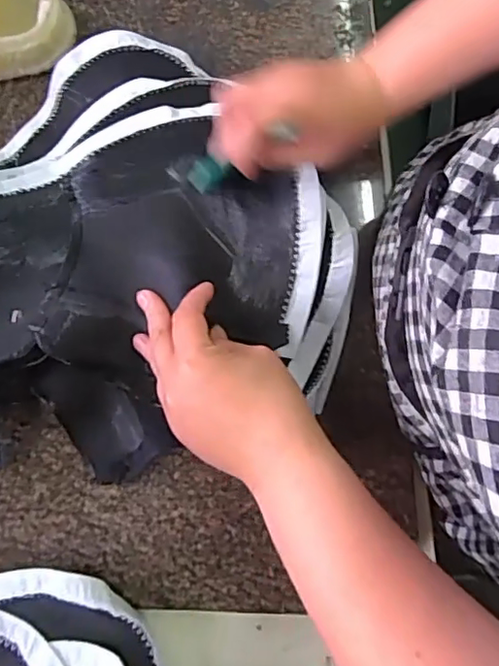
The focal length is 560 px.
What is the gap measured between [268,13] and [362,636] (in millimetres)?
452

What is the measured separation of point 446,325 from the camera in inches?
10.03

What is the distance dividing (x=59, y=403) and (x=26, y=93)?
10.42 inches

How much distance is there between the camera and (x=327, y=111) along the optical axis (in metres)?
0.344

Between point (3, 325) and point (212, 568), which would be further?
point (212, 568)

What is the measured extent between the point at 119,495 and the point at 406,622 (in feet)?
0.741

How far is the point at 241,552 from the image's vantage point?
447 mm

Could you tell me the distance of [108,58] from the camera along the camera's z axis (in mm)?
402

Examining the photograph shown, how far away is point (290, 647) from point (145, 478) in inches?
6.09

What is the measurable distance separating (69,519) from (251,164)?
0.945ft

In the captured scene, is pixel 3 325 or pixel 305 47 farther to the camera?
pixel 305 47

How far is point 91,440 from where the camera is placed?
1.429 ft

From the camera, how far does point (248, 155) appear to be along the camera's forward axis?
347mm

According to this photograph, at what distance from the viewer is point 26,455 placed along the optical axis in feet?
1.453

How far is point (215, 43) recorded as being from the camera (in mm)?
457

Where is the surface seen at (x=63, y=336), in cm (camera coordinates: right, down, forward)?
(-12.9, -0.3, 39.1)

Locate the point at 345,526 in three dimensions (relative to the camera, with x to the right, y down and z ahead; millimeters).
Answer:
(45, 88, 311)

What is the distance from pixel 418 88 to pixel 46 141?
0.293 metres

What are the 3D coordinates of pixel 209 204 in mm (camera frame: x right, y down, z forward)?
(-33, -105, 428)

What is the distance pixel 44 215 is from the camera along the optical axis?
1.337 feet
